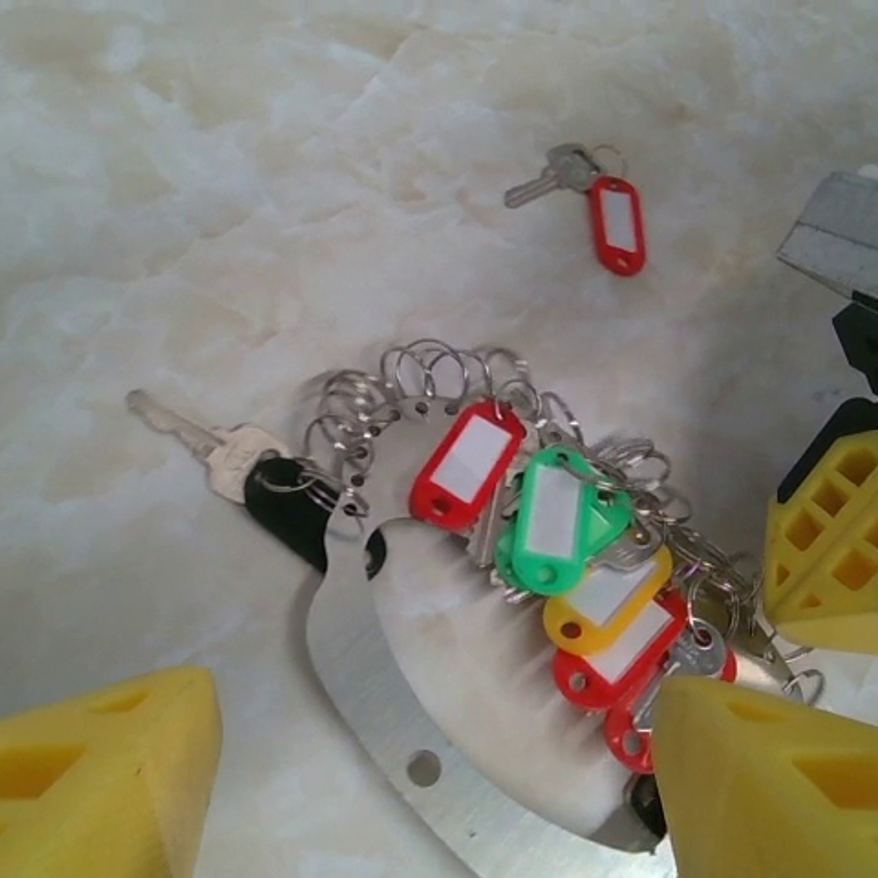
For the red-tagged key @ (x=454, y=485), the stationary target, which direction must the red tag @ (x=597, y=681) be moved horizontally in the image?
Left

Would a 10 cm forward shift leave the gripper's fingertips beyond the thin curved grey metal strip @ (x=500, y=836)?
Yes

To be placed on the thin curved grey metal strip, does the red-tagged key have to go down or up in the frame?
Down

